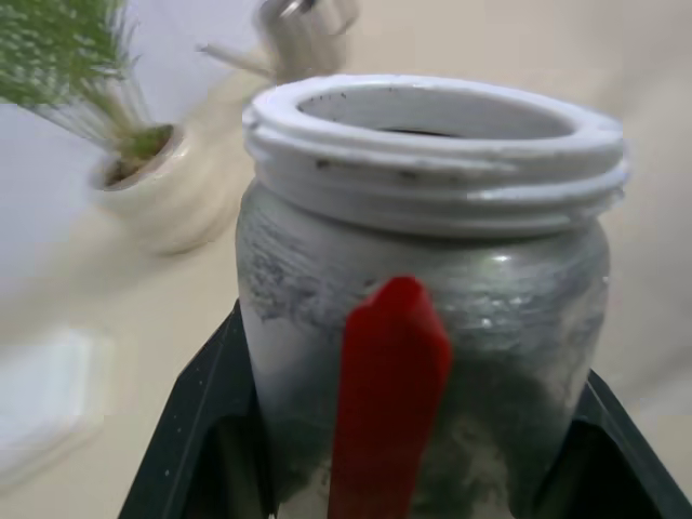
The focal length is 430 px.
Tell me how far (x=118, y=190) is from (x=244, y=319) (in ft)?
1.083

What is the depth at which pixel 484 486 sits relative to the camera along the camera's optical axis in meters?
0.058

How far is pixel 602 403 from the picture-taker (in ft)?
0.208

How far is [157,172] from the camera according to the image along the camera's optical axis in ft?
1.113

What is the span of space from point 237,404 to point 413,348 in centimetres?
2.6

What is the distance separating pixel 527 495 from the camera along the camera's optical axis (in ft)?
0.204

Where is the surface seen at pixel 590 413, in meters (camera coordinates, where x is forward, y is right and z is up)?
(0.061, 0.036, -0.022)

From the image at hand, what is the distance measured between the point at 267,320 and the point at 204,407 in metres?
0.016

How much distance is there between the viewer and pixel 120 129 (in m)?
0.344

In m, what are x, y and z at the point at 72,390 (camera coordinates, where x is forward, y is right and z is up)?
(0.337, -0.220, -0.105)

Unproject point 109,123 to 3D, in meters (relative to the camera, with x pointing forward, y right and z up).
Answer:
(0.339, -0.191, 0.111)

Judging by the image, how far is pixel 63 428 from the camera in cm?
31.3

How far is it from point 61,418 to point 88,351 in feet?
0.198

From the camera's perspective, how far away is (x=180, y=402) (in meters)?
0.060

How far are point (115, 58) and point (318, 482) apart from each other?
1.143ft

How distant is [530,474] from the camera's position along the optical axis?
0.198 ft

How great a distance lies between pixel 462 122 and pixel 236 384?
0.173ft

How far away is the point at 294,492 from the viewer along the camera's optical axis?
0.062m
